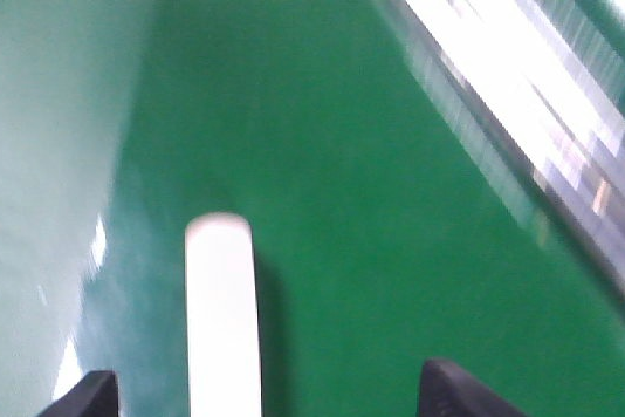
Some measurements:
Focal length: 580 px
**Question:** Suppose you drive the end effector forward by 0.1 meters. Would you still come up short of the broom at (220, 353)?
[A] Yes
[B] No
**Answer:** A

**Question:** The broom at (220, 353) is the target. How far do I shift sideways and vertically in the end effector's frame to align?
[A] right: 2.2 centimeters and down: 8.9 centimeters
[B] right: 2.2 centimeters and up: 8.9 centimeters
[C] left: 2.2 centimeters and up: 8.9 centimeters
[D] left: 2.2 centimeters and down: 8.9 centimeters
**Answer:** D

